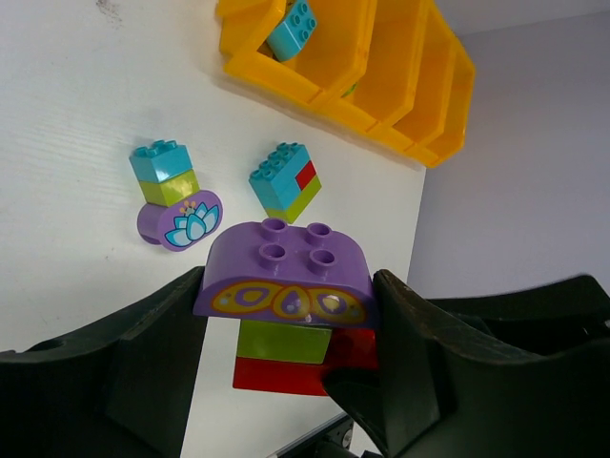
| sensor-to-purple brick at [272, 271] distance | 11cm. |
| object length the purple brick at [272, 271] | 5cm. |
